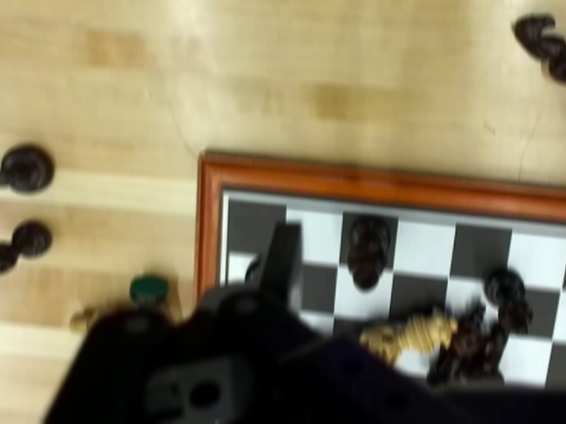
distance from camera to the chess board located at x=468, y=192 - 15.7 inches.
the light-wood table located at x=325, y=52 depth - 15.9 inches.
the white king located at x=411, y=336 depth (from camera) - 16.1 inches.
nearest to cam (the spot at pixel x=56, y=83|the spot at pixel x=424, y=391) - The spot at pixel x=424, y=391.
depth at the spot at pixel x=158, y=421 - 4.4 inches.
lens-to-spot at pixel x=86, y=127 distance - 17.7 inches.
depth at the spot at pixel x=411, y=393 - 3.3 inches.
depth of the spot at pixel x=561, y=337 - 16.2 inches.
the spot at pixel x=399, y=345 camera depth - 16.2 inches.
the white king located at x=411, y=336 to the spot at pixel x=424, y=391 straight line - 13.3 inches.
